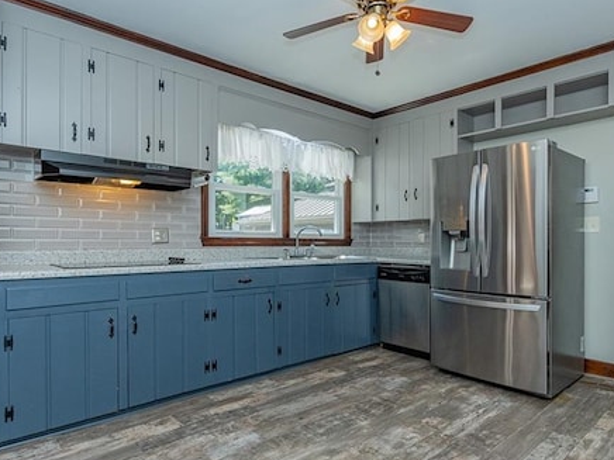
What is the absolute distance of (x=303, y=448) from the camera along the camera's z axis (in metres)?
2.35

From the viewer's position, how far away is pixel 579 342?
337 cm

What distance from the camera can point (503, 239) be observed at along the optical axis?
316 cm

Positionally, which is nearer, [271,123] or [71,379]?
[71,379]

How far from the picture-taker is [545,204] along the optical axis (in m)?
2.95

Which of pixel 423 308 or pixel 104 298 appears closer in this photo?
pixel 104 298

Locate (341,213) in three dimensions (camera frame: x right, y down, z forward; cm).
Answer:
(41, -20, 512)

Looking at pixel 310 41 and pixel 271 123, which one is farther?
pixel 271 123

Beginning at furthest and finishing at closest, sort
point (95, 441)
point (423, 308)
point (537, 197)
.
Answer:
point (423, 308)
point (537, 197)
point (95, 441)

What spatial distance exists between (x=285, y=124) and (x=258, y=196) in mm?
744

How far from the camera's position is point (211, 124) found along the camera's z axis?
12.0 feet

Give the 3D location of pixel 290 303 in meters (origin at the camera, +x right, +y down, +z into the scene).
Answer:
(-0.13, 0.62, 3.71)

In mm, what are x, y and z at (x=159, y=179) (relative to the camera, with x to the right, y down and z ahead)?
(-1046, -362, 3255)

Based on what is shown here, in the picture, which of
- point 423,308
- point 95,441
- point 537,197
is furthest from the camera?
point 423,308

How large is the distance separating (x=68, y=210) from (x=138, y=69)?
1.12 metres

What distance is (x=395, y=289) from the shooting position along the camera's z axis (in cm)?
428

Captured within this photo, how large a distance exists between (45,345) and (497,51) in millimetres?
3621

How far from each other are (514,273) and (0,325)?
319 cm

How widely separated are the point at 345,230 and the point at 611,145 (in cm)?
272

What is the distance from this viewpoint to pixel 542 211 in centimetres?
295

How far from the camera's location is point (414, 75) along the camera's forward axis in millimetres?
3792

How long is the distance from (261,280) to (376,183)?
2.08 m

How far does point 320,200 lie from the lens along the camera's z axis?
495cm
